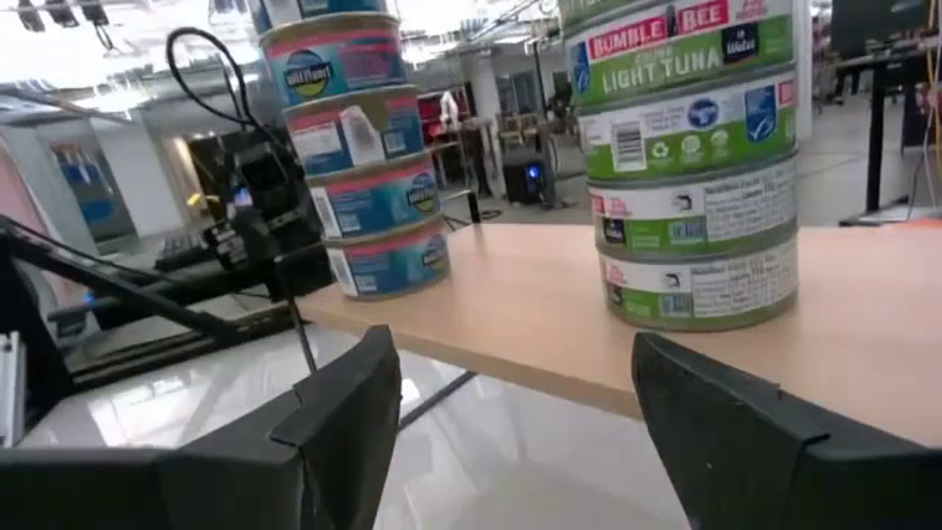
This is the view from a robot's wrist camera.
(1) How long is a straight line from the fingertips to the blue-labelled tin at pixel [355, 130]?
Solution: 21.1 cm
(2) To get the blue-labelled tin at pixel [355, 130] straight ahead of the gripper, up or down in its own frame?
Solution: up
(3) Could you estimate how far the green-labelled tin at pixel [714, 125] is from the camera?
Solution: 16.4 cm
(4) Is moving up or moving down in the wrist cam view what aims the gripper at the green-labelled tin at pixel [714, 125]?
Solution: up
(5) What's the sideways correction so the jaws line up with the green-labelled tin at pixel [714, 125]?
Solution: right: 7.3 cm
